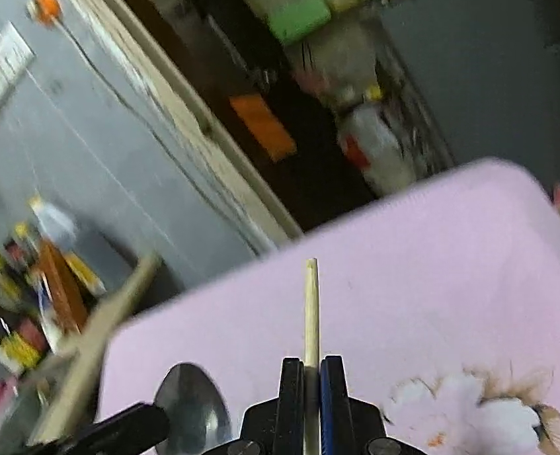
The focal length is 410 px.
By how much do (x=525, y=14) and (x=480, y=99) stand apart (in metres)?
0.262

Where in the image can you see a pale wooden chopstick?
(311,309)

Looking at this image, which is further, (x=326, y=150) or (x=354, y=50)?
(x=354, y=50)

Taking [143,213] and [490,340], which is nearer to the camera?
[490,340]

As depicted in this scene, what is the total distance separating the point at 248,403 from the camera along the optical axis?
304 millimetres

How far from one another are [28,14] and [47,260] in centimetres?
47.1

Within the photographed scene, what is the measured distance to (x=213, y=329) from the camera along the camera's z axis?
394 mm

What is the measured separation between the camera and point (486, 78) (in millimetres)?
854

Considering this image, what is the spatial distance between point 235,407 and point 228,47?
133.3 centimetres

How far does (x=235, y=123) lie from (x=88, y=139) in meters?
0.280

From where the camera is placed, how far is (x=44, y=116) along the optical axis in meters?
0.669

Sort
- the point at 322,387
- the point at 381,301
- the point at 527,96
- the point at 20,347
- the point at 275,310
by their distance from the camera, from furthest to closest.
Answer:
the point at 527,96 > the point at 20,347 > the point at 275,310 > the point at 381,301 > the point at 322,387

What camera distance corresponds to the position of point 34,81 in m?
0.628

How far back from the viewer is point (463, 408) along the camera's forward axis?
19.1 centimetres

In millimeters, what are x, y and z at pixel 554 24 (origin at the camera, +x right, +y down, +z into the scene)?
(666, -531, 750)

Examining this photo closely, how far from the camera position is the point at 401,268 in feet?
1.008

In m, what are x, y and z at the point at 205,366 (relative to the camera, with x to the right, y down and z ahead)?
(-0.072, 0.130, 0.366)

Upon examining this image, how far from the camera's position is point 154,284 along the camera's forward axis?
2.760ft
